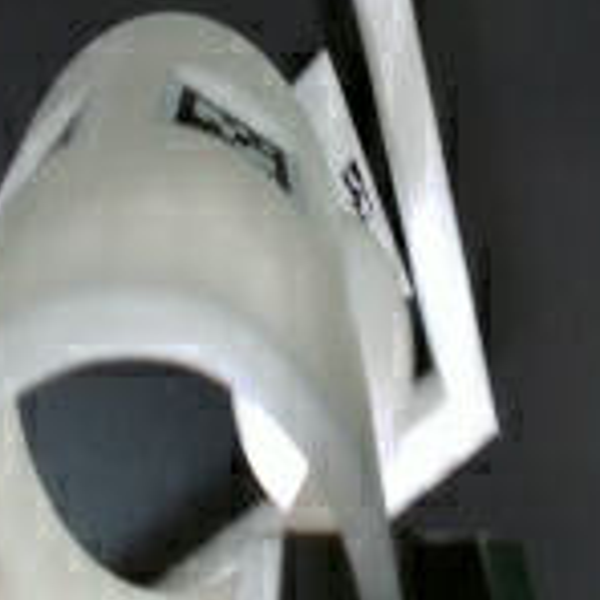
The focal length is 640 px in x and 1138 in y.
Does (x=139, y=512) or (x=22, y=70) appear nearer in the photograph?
(x=22, y=70)

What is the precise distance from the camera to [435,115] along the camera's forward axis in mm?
334

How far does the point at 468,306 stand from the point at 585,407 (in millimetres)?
95

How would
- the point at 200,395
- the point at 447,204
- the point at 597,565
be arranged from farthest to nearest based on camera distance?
the point at 597,565
the point at 200,395
the point at 447,204

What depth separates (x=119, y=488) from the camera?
34.4 cm

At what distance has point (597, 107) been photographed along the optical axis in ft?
1.113

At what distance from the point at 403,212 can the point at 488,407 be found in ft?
0.235

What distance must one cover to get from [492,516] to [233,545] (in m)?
0.147

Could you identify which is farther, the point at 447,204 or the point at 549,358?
the point at 549,358

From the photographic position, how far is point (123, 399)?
33.9 cm

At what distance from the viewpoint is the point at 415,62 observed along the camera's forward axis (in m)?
0.298

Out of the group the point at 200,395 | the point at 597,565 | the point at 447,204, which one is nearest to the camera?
the point at 447,204

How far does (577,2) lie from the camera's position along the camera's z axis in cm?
33.1

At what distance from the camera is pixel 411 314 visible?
13.49 inches

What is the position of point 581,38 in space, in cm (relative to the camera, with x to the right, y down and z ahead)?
(15.1, -7.9, 33.4)

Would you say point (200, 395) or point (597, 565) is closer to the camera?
point (200, 395)

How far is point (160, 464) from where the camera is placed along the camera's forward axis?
344 millimetres

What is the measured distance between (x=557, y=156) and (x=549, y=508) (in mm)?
115

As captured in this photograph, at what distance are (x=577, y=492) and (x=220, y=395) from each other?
8.12 inches

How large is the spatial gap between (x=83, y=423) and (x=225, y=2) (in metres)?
0.142

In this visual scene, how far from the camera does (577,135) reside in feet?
1.117

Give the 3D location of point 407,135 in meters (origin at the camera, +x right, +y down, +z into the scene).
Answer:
(0.052, -0.044, 0.303)

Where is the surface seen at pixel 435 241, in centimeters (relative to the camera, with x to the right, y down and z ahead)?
(6.7, -1.6, 31.2)
